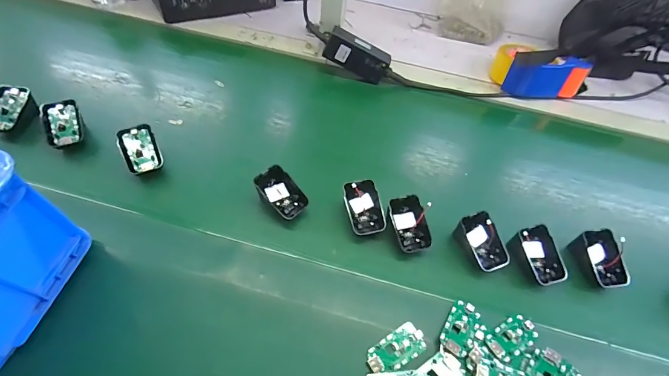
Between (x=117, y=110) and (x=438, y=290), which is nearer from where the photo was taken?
(x=438, y=290)

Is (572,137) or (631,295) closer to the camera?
(631,295)

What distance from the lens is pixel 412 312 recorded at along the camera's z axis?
0.372 metres

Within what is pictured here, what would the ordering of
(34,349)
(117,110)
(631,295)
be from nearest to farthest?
(34,349), (631,295), (117,110)

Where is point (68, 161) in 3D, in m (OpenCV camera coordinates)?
(-0.376, -0.037, 0.478)

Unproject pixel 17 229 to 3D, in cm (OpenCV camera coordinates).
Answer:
(-27.3, 3.6, 29.0)

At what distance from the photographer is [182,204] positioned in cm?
53.6

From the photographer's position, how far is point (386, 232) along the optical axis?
44.0cm

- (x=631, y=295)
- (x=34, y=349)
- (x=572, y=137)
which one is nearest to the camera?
(x=34, y=349)

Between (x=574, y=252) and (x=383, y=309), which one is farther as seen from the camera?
(x=574, y=252)

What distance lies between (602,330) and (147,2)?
3.386 feet

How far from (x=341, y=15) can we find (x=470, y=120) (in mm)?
349

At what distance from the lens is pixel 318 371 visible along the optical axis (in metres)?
0.332

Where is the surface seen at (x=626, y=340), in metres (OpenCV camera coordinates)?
(0.358, 0.187, 0.415)

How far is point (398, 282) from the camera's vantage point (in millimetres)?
421

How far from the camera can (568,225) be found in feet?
1.600

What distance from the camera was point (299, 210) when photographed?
440 mm

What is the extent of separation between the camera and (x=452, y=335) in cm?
35.6

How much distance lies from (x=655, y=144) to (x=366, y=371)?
717 millimetres

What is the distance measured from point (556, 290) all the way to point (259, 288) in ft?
1.176

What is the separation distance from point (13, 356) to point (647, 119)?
1.006 m

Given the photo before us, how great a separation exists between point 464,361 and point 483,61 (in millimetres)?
593

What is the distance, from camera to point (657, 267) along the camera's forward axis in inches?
17.76
